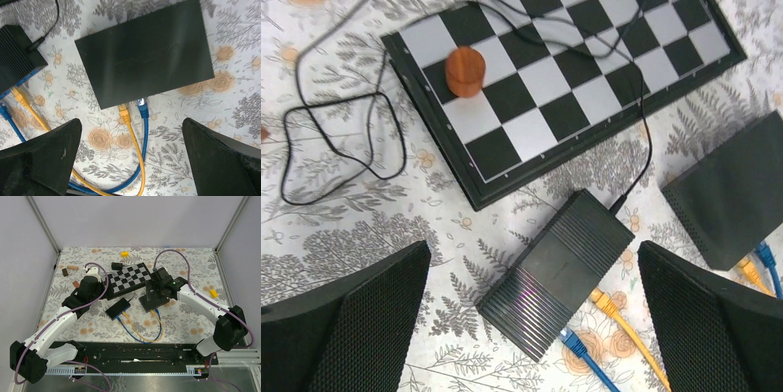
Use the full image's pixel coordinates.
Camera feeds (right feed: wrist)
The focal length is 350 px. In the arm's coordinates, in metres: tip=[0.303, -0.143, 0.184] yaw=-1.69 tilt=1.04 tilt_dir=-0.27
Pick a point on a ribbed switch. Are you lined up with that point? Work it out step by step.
Ribbed switch: at (556, 273)
Where the gripper would land, going straight down: (492, 248)
Offset right in the picture: about 0.052 m
Offset up in the picture: about -0.021 m
Picture right, in the arm's axes = (cos(yaw), sin(yaw)) = (cos(-1.69), sin(-1.69)) = (-0.119, -0.993)
Picture up, in the arm's axes = (-sin(yaw), cos(yaw)) = (0.993, -0.119)
Move = offset right * picture right + offset up * picture up = 0.052 * (-0.119, -0.993) + (-0.021) * (0.993, -0.119) = (-0.027, -0.049) m
Target = tip + move = (0.303, -0.143) + (-0.027, -0.049) = (0.276, -0.192) m
Length of the move = sqrt((-0.027)^2 + (-0.049)^2) = 0.056 m
Lined up (within 0.02 m)? 0.056 >= 0.02, so no
